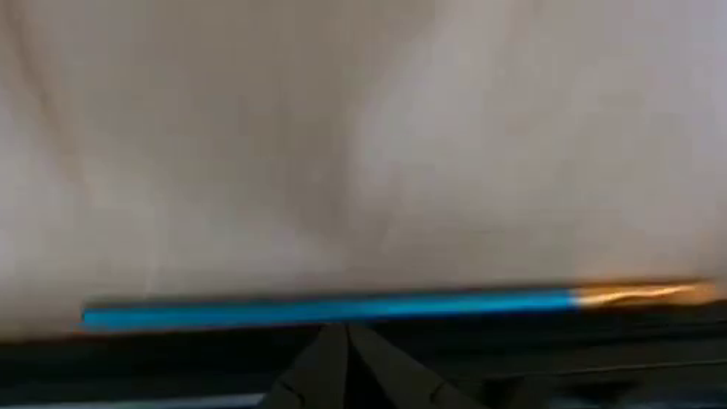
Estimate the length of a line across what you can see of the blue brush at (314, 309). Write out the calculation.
True size ~ 19.5 cm
Edge pixels: (82, 320), (719, 292)
Apparent size = sqrt((719 - 82)**2 + (320 - 292)**2) = 638 px
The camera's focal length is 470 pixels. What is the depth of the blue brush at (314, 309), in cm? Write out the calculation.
Distance from the camera = focal length * true size / apparent size = 470 * 19.5 / 638 = 14.4 cm
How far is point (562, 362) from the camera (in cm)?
13.5
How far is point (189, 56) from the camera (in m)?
0.080
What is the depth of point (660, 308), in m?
0.146
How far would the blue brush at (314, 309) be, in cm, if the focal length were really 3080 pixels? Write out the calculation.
Distance from the camera = focal length * true size / apparent size = 3080 * 19.5 / 638 = 94.1 cm
